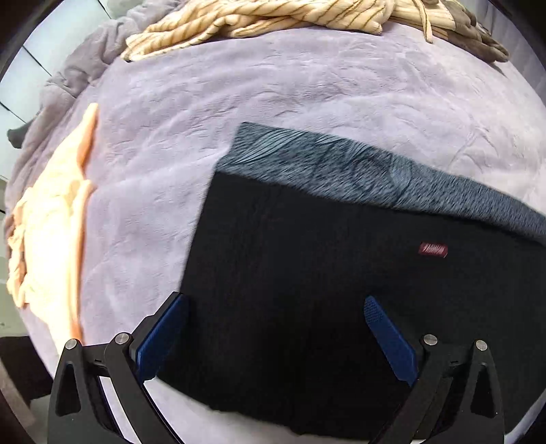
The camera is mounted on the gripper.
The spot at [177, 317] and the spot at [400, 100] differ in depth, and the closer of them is the spot at [177, 317].
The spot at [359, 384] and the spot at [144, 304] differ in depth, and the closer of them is the spot at [359, 384].
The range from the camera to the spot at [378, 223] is 12 centimetres.
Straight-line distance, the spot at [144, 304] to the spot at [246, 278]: 9 centimetres.
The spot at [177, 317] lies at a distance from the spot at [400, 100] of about 23 centimetres.
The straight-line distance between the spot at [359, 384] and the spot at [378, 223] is 11 centimetres.
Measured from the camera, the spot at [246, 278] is 12 centimetres away.
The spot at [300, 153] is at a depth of 14 centimetres.
